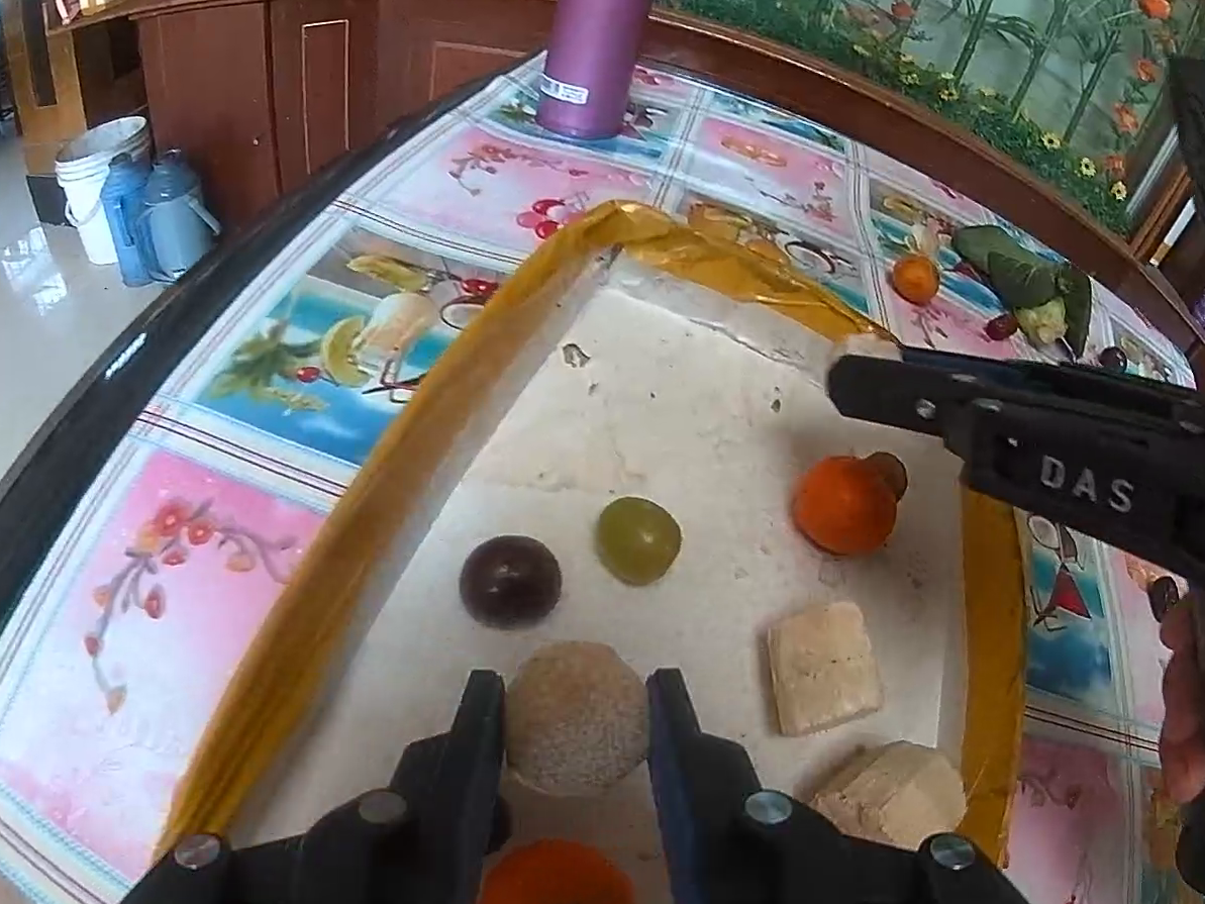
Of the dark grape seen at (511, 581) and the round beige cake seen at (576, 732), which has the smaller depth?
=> The round beige cake
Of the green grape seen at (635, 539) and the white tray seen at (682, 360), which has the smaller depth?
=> The green grape
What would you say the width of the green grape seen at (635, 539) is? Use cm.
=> 2.5 cm
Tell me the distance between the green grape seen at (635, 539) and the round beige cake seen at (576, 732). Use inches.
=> 2.9 in
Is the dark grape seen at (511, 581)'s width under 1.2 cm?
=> No
